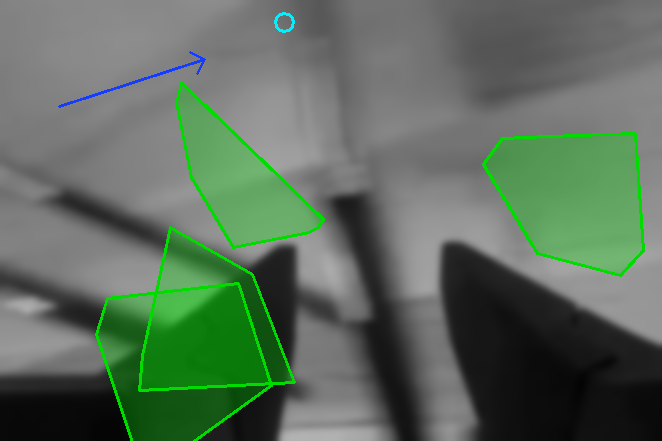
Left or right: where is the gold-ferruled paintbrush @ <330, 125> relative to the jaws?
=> left
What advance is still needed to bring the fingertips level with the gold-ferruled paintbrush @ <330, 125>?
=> approx. 2.8 centimeters
